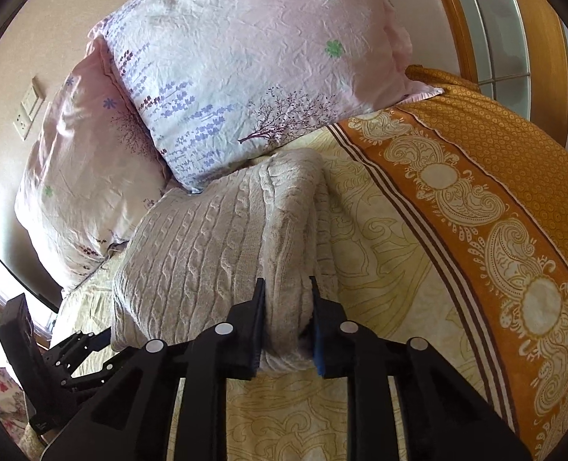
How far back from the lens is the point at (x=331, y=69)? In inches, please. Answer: About 9 inches.
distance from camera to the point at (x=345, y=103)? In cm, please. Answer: I'd estimate 26 centimeters.
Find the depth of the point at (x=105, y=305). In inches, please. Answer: The depth is 11 inches.
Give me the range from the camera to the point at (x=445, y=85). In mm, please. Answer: 261 millimeters, roughly.
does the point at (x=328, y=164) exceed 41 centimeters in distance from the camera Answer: No
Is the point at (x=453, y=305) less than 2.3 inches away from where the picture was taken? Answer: No
